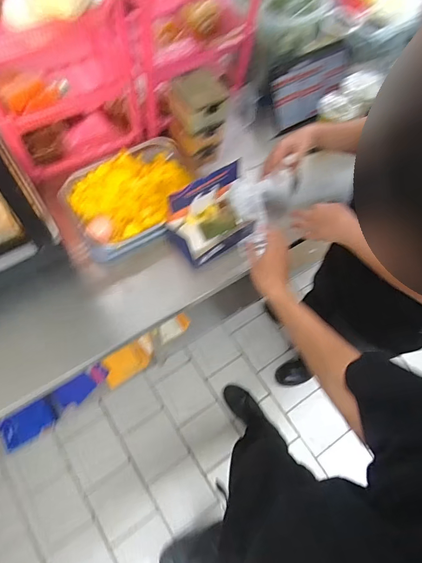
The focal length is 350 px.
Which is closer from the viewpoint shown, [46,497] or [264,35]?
[264,35]

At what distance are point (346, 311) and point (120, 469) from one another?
3.497ft

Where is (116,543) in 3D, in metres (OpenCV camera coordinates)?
(-0.349, 0.962, 1.294)

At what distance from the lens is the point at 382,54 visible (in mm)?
1071

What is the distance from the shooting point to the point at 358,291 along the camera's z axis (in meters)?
1.033

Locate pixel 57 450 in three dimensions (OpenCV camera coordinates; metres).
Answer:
(-0.615, 0.673, 1.408)

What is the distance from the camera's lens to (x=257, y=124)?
96.5 cm

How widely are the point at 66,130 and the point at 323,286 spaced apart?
2.887ft

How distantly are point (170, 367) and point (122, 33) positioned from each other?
120.5 cm

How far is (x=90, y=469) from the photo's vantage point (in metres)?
1.392

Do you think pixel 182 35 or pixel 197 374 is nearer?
pixel 182 35

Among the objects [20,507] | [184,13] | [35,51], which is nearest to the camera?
[35,51]

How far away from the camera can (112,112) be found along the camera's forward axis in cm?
91.3

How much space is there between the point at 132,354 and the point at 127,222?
691mm

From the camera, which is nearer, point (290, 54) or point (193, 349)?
point (290, 54)

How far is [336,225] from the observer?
723mm

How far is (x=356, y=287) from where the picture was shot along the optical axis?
1040 mm

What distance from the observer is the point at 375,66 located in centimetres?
97.3

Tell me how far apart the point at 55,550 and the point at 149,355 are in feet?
2.555

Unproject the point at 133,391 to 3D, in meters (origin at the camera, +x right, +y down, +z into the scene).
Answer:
(-0.327, 0.461, 1.483)

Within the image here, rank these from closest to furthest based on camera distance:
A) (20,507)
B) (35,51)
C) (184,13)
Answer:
(35,51) → (184,13) → (20,507)

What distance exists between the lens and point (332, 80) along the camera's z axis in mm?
960

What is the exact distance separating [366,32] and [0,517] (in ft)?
6.819
